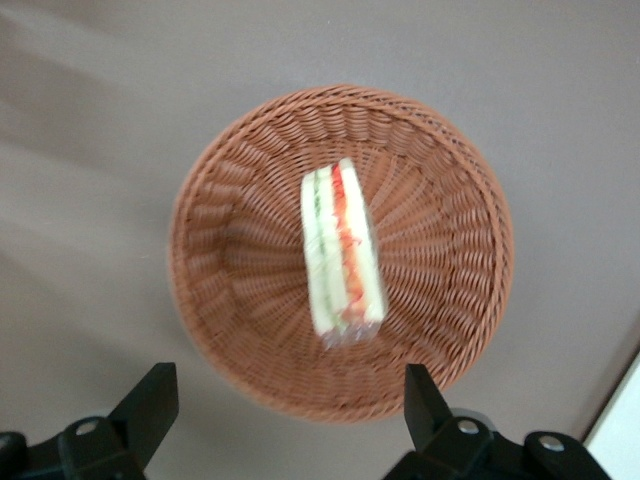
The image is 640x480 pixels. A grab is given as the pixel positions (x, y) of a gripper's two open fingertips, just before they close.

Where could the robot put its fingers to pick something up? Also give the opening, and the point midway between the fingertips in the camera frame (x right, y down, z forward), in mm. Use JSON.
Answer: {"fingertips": [[283, 264], [399, 246]], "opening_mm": 87, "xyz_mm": [13, 7, 287]}

